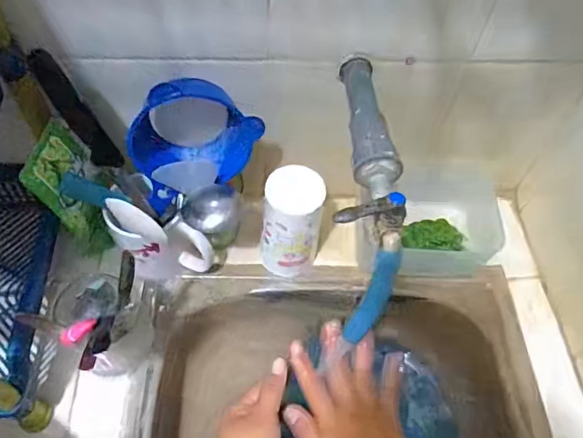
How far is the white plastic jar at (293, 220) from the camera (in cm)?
55.8
